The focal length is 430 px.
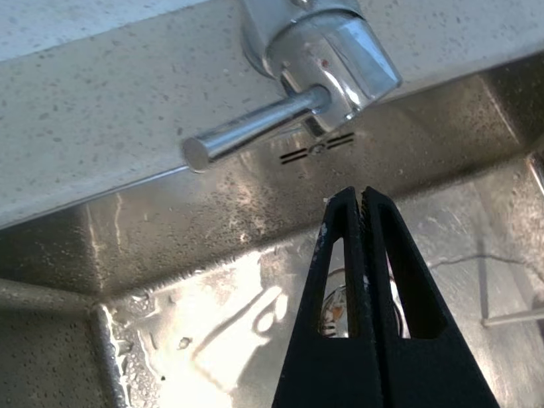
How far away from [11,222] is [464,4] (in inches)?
12.24

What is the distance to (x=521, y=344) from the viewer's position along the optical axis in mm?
405

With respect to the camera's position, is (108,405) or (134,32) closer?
(134,32)

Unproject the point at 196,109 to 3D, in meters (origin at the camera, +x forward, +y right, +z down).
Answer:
(0.268, -0.044, -0.056)

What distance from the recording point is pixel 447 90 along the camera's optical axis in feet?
0.911

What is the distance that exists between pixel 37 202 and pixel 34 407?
0.174 metres

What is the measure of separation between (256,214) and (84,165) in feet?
0.479

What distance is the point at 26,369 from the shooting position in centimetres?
34.8

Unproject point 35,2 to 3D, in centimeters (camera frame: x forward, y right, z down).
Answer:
(25.7, -12.8, -11.0)

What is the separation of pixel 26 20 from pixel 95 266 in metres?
0.191

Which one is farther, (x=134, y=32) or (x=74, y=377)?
(x=74, y=377)

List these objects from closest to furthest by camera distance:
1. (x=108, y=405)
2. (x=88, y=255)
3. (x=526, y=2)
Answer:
(x=526, y=2) → (x=88, y=255) → (x=108, y=405)

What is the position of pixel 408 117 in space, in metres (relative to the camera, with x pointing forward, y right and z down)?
(0.291, 0.095, -0.060)

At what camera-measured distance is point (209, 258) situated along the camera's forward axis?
44.8 centimetres

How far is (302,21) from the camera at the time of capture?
17.2 cm

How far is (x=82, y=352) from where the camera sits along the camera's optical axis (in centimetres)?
42.3

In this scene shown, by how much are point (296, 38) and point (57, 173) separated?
0.174 m

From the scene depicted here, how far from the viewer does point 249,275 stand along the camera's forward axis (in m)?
0.457

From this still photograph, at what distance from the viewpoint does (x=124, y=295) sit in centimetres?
46.2

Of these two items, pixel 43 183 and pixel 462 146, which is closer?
pixel 43 183

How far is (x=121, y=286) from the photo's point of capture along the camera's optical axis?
1.448 ft

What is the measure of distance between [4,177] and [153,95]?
9.9cm

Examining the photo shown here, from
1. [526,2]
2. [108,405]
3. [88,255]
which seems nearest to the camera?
[526,2]
